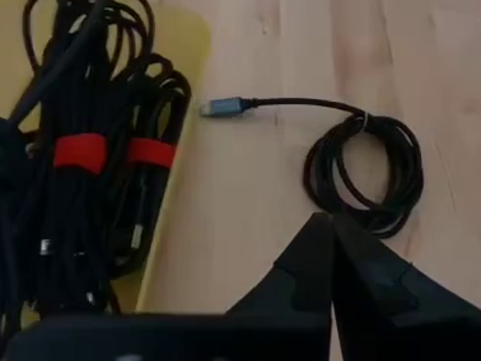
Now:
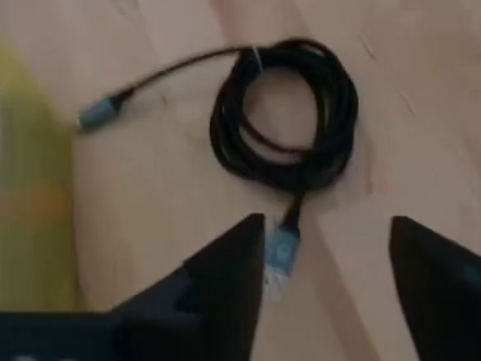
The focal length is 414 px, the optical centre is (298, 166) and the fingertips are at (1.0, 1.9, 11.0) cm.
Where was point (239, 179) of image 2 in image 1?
[316, 207]
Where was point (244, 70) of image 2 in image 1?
[351, 126]
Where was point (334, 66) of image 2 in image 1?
[416, 155]
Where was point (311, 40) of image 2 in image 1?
[406, 127]
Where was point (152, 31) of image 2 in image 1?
[285, 60]
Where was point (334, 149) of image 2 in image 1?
[395, 214]
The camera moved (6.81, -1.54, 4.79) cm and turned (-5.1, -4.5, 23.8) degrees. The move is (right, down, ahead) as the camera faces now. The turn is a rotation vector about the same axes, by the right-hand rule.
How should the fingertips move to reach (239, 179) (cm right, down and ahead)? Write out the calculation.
Same point in image 1: (316, 207)
Lens distortion: small
Without the rotation = (316, 207) rotated by (5.1, 4.5, -23.8) degrees = (355, 154)
Disparity in x = 355 - 239 = 116 px
Pixels from centre = 355 - 298 = 57 px
Depth = (focal length * move right - pixels from centre * move ahead) / disparity = (414 * 6.81 - 57 * 4.79) / 116 = (2819.34 - 273.03) / 116 = 2546.31 / 116 = 22.0 cm
Right of the camera = (x - centre x) * depth / focal length = (239 - 298) * 22.0 / 414 = -3.1 cm
Down from the camera = (y - centre y) * depth / focal length = (179 - 166) * 22.0 / 414 = 0.7 cm
From the fingertips = (right, down, depth) - fingertips = (-3.1, 0.7, 22.0) - (1.0, 1.9, 11.0) = (-4.1, -1.2, 11.0) cm
Would closing now pinch that exact spot? no
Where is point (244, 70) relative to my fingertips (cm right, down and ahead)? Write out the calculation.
Same point in image 1: (351, 126)
Lens distortion: small
Without the rotation = (351, 126) rotated by (5.1, 4.5, -23.8) degrees = (356, 63)
Disparity in x = 356 - 244 = 112 px
Pixels from centre = 356 - 298 = 58 px
Depth = (focal length * move right - pixels from centre * move ahead) / disparity = (414 * 6.81 - 58 * 4.79) / 112 = (2819.34 - 277.82) / 112 = 2541.52 / 112 = 22.7 cm
Right of the camera = (x - centre x) * depth / focal length = (244 - 298) * 22.7 / 414 = -3.0 cm
Down from the camera = (y - centre y) * depth / focal length = (70 - 166) * 22.7 / 414 = -5.3 cm
From the fingertips = (right, down, depth) - fingertips = (-3.0, -5.3, 22.7) - (1.0, 1.9, 11.0) = (-4.0, -7.2, 11.7) cm
Would closing now pinch that exact spot? no
